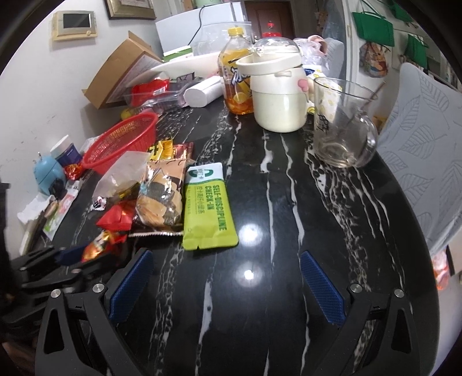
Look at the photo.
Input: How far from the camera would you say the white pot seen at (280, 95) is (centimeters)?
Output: 22.4
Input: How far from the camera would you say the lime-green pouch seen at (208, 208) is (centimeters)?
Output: 18.7
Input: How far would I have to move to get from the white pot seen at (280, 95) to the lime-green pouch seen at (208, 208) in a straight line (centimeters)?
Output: 19.3
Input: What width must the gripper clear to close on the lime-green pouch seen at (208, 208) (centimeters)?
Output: 4.9
